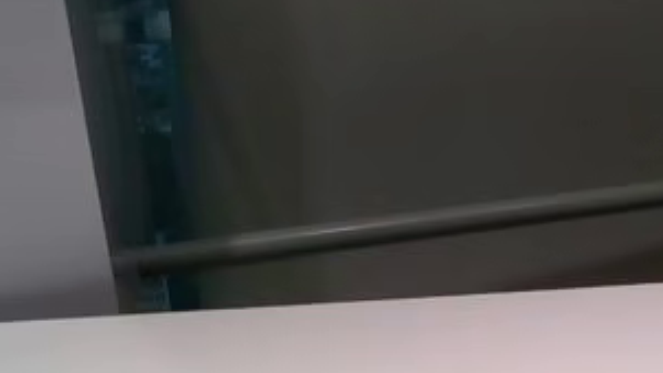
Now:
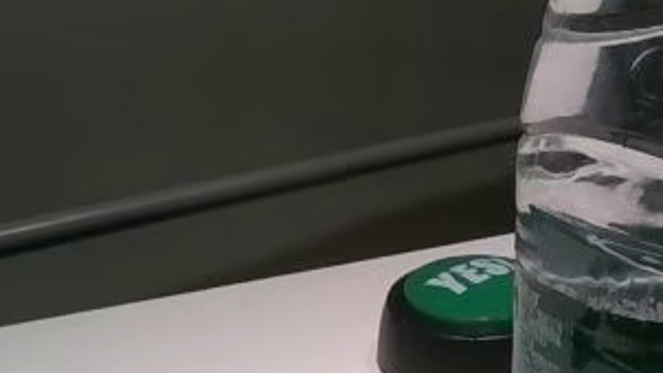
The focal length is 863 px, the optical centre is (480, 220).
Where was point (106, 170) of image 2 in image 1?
[486, 172]
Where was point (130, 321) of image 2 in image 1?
[582, 300]
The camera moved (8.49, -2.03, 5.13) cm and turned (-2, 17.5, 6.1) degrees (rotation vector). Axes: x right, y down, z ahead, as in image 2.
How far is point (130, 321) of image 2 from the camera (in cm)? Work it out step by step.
Match in image 1: (582, 300)
Lens distortion: small
With the camera's turn undone = (582, 300) rotated by (2, -17.5, -6.1) degrees = (323, 273)
Disparity in x = 323 - 130 = 193 px
Pixels from centre = 323 - 480 = -157 px
Depth = (focal length * move right - pixels from centre * move ahead) / disparity = (863 * 8.49 - (-157) * 5.13) / 193 = (7326.87 - (-805.41)) / 193 = 8132.28 / 193 = 42.1 cm
